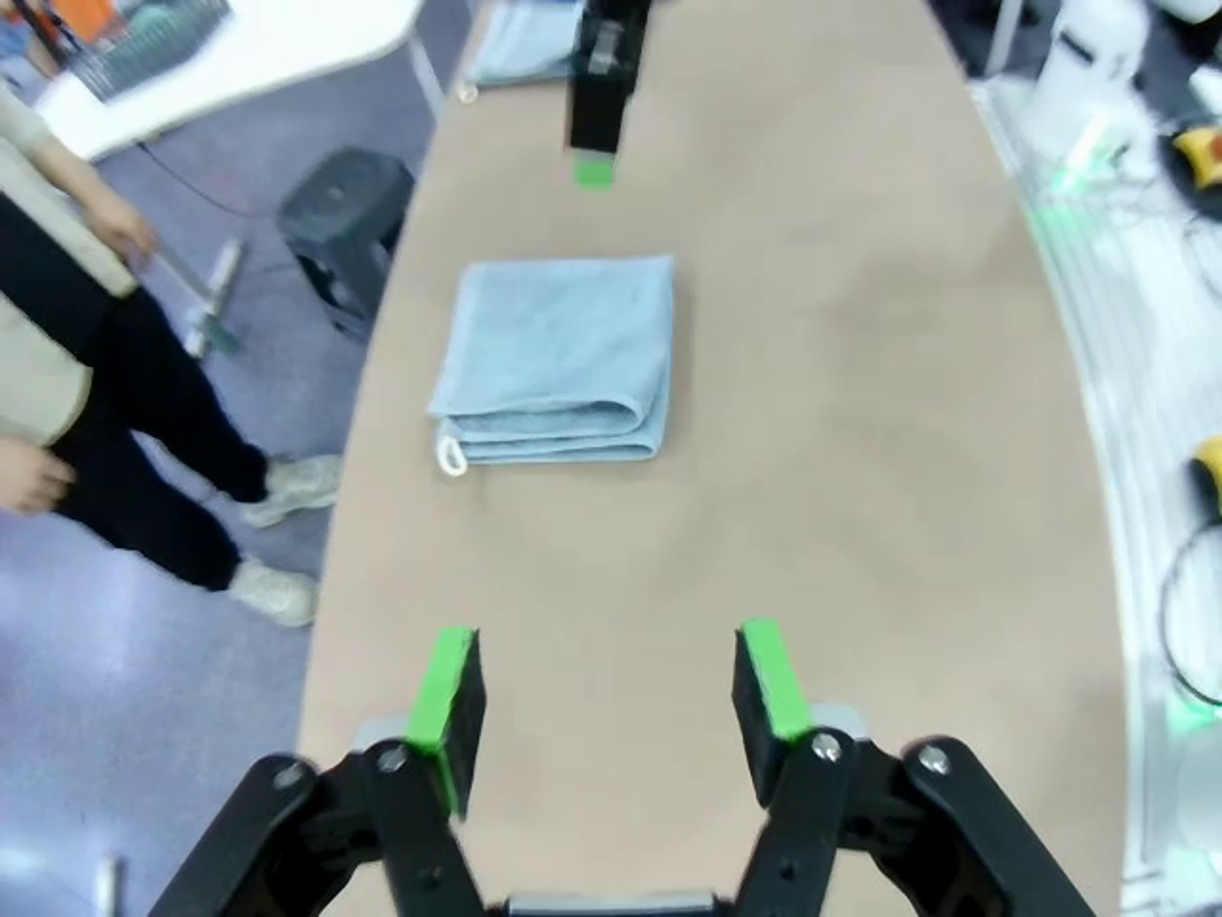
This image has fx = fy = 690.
Do you know how wide the folded light blue-grey towel located at <558, 362> is? Tell me briefly. That'd be about 18.0 cm.
camera to the folded light blue-grey towel located at <558, 362> distance pls
Tell me briefly. That's 52.9 cm.
